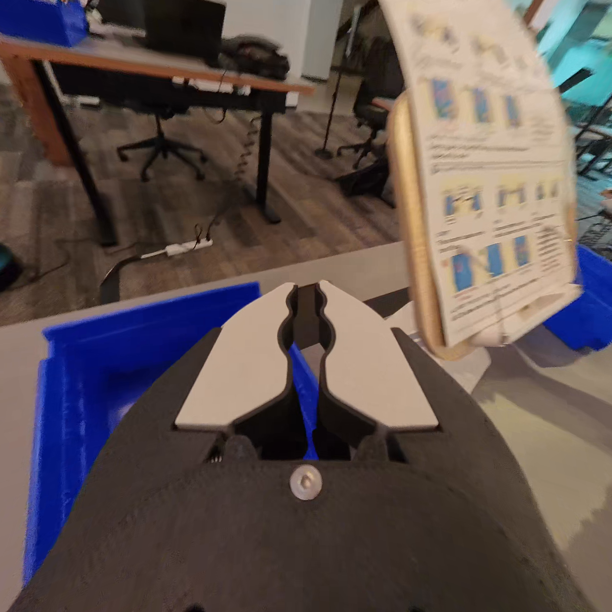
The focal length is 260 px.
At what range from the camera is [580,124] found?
14.775 ft

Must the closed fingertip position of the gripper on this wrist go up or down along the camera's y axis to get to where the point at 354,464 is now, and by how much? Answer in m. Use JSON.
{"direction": "down", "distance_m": 0.042}

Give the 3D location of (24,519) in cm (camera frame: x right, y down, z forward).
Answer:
(-24.9, 18.8, 22.7)

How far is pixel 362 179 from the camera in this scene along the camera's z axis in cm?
249.5

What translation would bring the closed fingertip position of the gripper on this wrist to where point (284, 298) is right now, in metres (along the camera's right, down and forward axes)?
(-0.010, 0.007, -0.033)

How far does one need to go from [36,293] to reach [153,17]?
4.107ft

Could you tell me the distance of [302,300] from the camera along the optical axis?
46.6 centimetres

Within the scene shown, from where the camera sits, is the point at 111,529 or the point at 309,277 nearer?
the point at 111,529

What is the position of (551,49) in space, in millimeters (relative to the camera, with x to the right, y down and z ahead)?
(4768, -4991, 4991)

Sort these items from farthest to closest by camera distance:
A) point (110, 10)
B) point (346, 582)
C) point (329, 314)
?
point (110, 10)
point (329, 314)
point (346, 582)

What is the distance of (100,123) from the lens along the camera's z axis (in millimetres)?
2470

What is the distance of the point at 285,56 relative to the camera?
1.358 metres

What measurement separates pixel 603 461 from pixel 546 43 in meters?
8.137

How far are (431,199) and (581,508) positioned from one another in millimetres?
434

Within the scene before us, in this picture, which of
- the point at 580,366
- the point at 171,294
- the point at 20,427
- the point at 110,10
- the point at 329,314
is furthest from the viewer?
the point at 110,10

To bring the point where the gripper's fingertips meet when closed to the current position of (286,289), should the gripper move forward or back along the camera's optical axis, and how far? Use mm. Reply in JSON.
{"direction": "back", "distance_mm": 26}

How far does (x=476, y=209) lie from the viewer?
23.7 centimetres

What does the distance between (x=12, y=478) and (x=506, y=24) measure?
0.702 metres

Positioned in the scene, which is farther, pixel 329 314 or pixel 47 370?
pixel 47 370

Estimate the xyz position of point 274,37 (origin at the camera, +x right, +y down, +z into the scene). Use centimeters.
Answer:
(-41.8, -357.4, 342.1)

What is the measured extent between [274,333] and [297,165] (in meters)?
3.052

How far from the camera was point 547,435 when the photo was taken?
379mm

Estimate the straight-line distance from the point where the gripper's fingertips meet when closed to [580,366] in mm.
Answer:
639

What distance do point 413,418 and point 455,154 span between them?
9.47 inches

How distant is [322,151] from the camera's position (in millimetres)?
3063

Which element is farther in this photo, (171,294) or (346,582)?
(171,294)

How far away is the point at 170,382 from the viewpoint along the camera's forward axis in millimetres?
73
